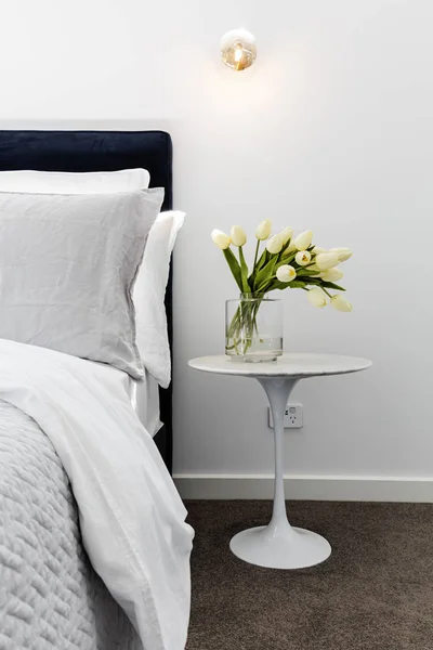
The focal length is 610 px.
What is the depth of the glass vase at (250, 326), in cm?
171.4
